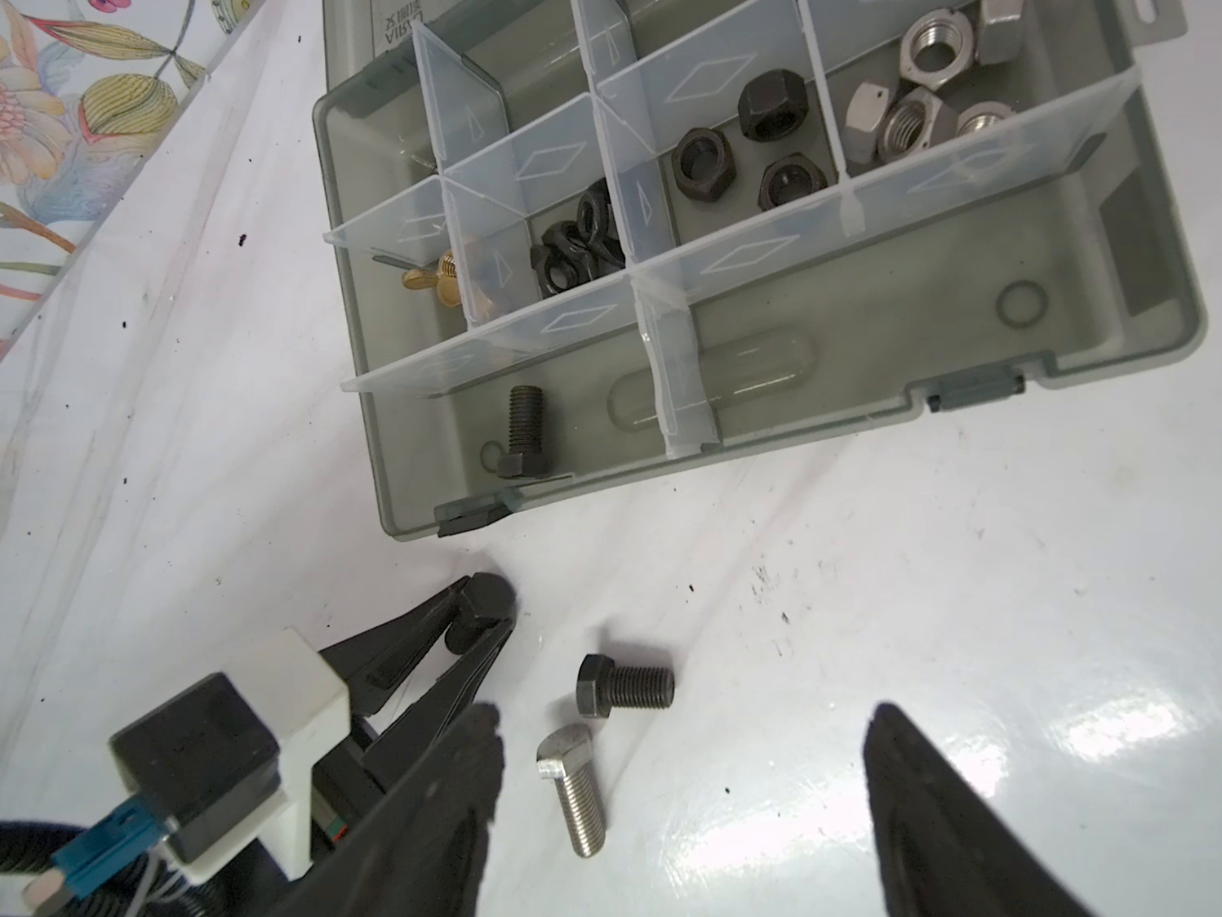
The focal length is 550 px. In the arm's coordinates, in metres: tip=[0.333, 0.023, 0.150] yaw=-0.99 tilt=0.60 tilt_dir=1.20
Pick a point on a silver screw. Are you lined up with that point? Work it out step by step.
Silver screw: at (573, 793)
Where the gripper would land if lowered vertically: (810, 566)
Offset right in the image: about -0.105 m
Offset up in the image: about -0.103 m
Image right, in the arm's axes = (cos(yaw), sin(yaw)) = (cos(-0.99), sin(-0.99)) = (0.549, -0.836)
Image up, in the arm's axes = (-sin(yaw), cos(yaw)) = (0.836, 0.549)
Move = offset right * image right + offset up * image up = -0.105 * (0.549, -0.836) + (-0.103) * (0.836, 0.549) = (-0.144, 0.031) m
Goal = tip + move = (0.333, 0.023) + (-0.144, 0.031) = (0.189, 0.054) m
Distance to move = sqrt((-0.144)^2 + 0.031^2) = 0.147 m
Lined up (within 0.02 m)? 0.147 >= 0.02, so no
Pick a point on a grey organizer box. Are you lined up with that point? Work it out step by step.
Grey organizer box: at (1103, 365)
Where the gripper would land if lowered vertically: (810, 566)
Offset right in the image: about 0.087 m
Offset up in the image: about 0.069 m
Image right, in the arm's axes = (cos(yaw), sin(yaw)) = (cos(-0.99), sin(-0.99)) = (0.549, -0.836)
Image up, in the arm's axes = (-sin(yaw), cos(yaw)) = (0.836, 0.549)
Move = offset right * image right + offset up * image up = 0.087 * (0.549, -0.836) + 0.069 * (0.836, 0.549) = (0.105, -0.035) m
Goal = tip + move = (0.333, 0.023) + (0.105, -0.035) = (0.438, -0.012) m
Distance to move = sqrt(0.105^2 + (-0.035)^2) = 0.111 m
Lined up (within 0.02 m)? 0.111 >= 0.02, so no
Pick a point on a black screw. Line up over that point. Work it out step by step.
Black screw: at (621, 684)
Where the gripper would land if lowered vertically: (810, 566)
Offset right in the image: about -0.080 m
Offset up in the image: about -0.052 m
Image right, in the arm's axes = (cos(yaw), sin(yaw)) = (cos(-0.99), sin(-0.99)) = (0.549, -0.836)
Image up, in the arm's axes = (-sin(yaw), cos(yaw)) = (0.836, 0.549)
Move = offset right * image right + offset up * image up = -0.080 * (0.549, -0.836) + (-0.052) * (0.836, 0.549) = (-0.087, 0.038) m
Goal = tip + move = (0.333, 0.023) + (-0.087, 0.038) = (0.246, 0.061) m
Distance to move = sqrt((-0.087)^2 + 0.038^2) = 0.095 m
Lined up to begin with (within 0.02 m)? 0.095 >= 0.02, so no
